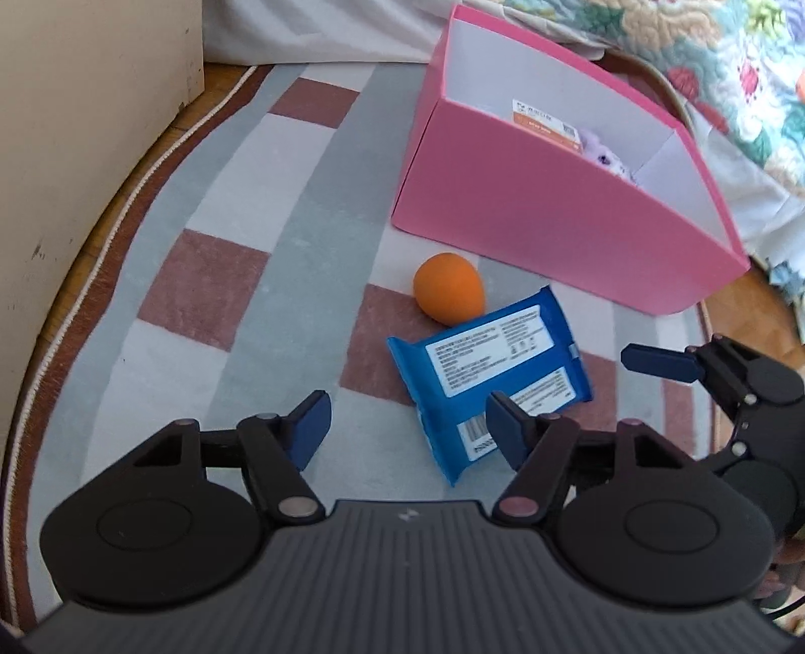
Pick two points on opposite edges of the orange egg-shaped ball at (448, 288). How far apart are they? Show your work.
True size ≈ 4.1 cm
Edge pixels: (415, 302), (480, 276)
Size in pixels = √((480 − 415)² + (302 − 276)²) = 70 px
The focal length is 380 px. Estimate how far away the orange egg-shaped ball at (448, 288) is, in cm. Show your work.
Distance from the camera = focal length × true size ÷ size in pixels = 380 × 4.1 ÷ 70 = 22.3 cm
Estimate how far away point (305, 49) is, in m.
0.30
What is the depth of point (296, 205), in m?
0.24
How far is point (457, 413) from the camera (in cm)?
18.5
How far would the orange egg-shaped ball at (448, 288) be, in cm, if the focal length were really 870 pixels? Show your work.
Distance from the camera = focal length × true size ÷ size in pixels = 870 × 4.1 ÷ 70 = 51.0 cm
